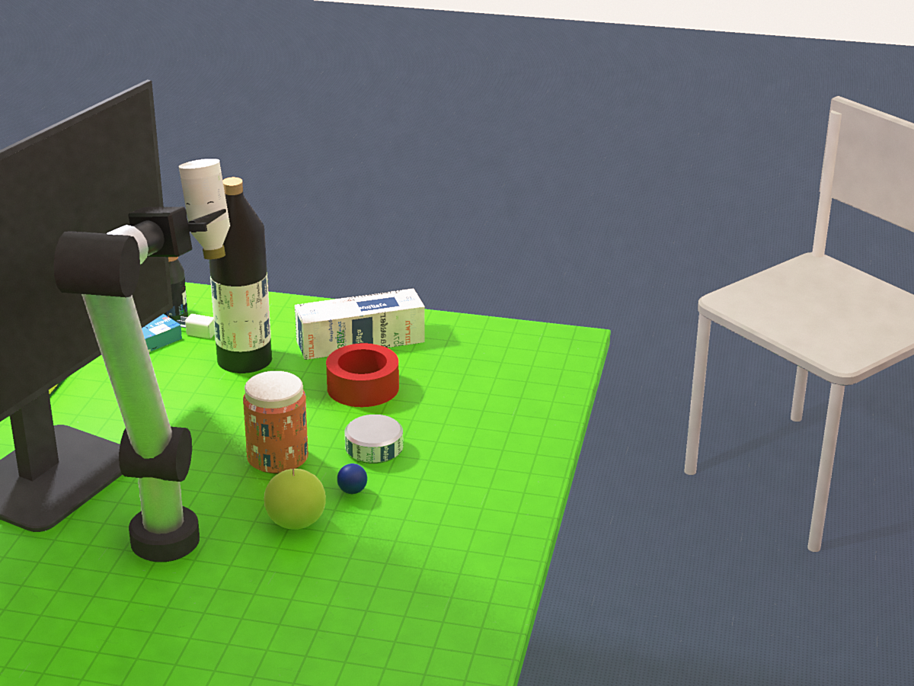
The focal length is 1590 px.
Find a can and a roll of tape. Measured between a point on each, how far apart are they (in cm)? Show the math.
Can: at (374, 438), depth ≈ 228.6 cm
Roll of tape: at (362, 375), depth ≈ 241.4 cm
Offset in the image plane ≈ 9.2 cm
Depth offset = 241.4 - 228.6 = 12.8 cm
Total distance = √(offset in the image plane² + depth offset²) = √(9.2² + 12.8²) = 15.8 cm
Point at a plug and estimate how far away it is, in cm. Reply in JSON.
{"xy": [198, 325], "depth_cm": 259.3}
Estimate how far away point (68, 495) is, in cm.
220.2
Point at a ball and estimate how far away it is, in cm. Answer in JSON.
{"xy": [352, 479], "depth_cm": 220.1}
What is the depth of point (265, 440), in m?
2.235
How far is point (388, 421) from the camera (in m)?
2.327
